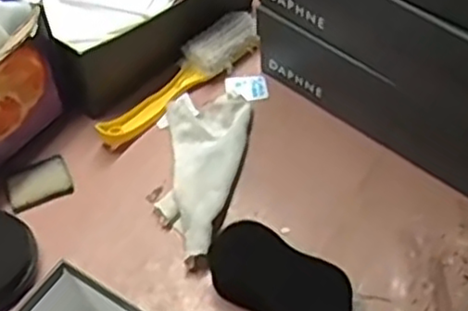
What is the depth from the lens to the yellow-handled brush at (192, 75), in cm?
76.4
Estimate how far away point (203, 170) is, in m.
0.68
